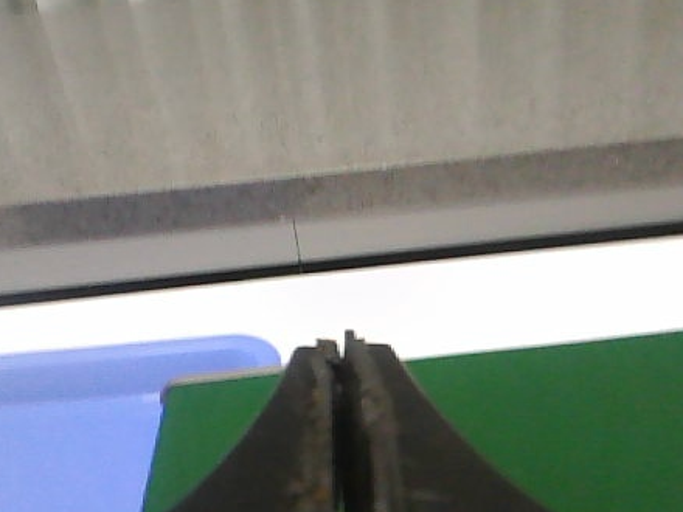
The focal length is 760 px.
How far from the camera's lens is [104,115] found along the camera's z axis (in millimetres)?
695

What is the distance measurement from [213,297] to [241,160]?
10.8cm

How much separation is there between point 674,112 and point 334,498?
1.900 ft

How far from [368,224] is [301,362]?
1.592ft

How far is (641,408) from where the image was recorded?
1.220ft

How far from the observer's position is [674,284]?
21.57 inches

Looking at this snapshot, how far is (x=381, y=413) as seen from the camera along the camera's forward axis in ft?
0.310

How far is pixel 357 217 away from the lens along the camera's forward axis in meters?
0.582

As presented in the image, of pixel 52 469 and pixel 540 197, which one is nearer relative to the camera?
pixel 52 469

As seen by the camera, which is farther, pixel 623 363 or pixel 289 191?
pixel 289 191

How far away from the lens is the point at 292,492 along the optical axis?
0.249 feet

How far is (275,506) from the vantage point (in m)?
0.073

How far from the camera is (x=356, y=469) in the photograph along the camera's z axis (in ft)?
0.332

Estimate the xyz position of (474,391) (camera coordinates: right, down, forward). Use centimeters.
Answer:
(6.7, 6.9, 39.2)

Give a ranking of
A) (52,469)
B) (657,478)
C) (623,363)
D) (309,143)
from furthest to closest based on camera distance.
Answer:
(309,143), (52,469), (623,363), (657,478)

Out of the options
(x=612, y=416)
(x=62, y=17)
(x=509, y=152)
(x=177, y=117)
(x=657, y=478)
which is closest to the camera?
(x=657, y=478)

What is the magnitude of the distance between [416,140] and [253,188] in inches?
5.23

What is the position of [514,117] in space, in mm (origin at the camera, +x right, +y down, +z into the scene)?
(139, -112, 608)

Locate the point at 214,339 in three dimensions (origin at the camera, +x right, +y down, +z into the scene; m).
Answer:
(-0.083, 0.055, 0.505)

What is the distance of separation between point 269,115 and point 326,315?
7.89 inches

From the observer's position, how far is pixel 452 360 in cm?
41.2

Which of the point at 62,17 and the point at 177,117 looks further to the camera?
the point at 62,17

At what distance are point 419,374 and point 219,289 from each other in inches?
9.53
